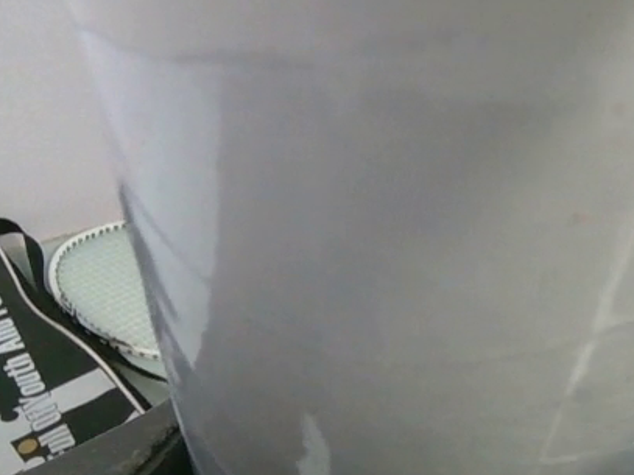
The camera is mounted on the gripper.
Input: How far back from the lens is the point at <259, 376>? Tell me briefly.
Output: Depth: 69 mm.
Input: How far is the point at <125, 292> from me, looking through this camera? Answer in a sentence.
Output: That's 633 mm.
Input: Can you see whether the point at <86, 142> or the point at <41, 304> is farther from the camera? Answer in a sentence.
Output: The point at <86, 142> is the farther one.
Input: What depth would a depth sensor at the camera report for the point at <427, 436>? Answer in a sentence.
Output: The point at <427, 436> sits about 66 mm away.
Input: Which one is more in the foreground, the point at <47, 416> or the point at <302, 206>? Answer in a sentence.
Output: That's the point at <302, 206>.
